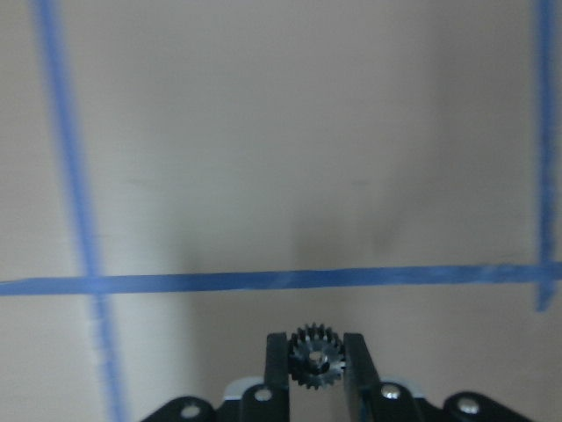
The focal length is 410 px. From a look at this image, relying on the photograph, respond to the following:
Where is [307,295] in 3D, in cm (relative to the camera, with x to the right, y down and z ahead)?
(1.4, 4.8, 23.4)

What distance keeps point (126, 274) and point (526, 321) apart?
0.231m

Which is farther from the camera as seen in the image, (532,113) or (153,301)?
(153,301)

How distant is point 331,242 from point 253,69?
0.103 meters

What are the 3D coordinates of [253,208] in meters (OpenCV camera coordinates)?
(-0.017, -0.002, 0.228)

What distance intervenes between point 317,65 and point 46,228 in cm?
17.9

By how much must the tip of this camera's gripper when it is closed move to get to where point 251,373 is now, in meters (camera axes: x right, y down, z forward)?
(-0.031, 0.039, 0.084)

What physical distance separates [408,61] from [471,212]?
87 millimetres

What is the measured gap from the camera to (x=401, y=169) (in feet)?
0.723

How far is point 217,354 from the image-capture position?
243mm

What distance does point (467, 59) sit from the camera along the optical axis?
21.0cm

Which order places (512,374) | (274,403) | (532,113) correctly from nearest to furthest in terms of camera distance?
1. (274,403)
2. (532,113)
3. (512,374)

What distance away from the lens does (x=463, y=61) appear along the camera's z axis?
210 mm

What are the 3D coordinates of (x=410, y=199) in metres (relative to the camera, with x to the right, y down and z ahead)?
(0.069, -0.007, 0.223)

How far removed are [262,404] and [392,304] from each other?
14.2cm

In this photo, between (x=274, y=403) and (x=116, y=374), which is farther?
(x=116, y=374)

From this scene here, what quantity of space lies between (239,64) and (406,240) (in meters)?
0.132

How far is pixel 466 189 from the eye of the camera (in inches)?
8.68

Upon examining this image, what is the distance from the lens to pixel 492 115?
0.214 meters

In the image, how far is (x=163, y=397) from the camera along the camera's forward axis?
9.85 inches

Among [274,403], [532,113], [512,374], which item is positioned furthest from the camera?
[512,374]

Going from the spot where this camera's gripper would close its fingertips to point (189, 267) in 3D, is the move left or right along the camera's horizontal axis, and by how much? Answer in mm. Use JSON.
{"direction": "left", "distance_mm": 67}

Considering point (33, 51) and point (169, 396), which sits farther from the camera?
point (169, 396)

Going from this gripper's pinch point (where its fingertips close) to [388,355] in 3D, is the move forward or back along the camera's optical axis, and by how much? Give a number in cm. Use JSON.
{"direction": "forward", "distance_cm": 7.8}

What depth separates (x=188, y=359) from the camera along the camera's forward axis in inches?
9.64

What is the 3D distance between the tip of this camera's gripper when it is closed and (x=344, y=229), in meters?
0.085

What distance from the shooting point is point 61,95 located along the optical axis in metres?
0.223
